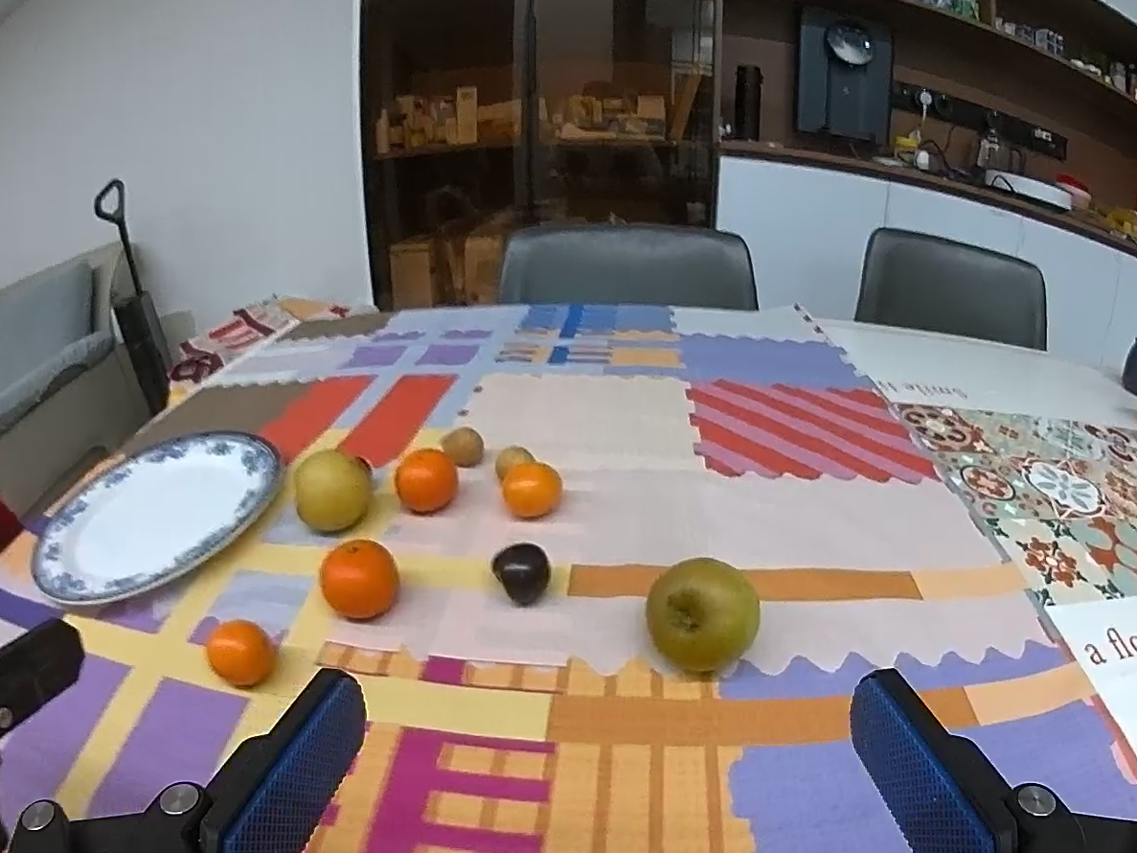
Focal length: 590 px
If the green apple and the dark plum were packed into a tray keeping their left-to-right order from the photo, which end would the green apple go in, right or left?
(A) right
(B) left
A
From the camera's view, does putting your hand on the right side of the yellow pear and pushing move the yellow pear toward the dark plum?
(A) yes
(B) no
B
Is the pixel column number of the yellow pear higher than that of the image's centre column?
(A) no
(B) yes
A
